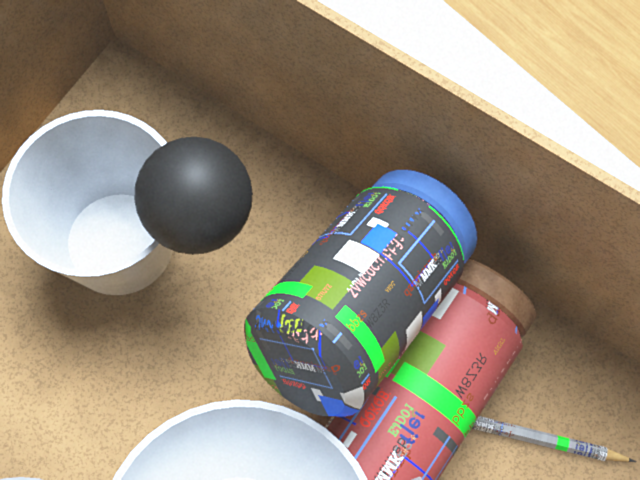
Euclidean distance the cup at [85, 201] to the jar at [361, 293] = 21.8 centimeters.
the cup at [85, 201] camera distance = 60.2 centimeters.
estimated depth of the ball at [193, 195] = 47.1 centimeters.
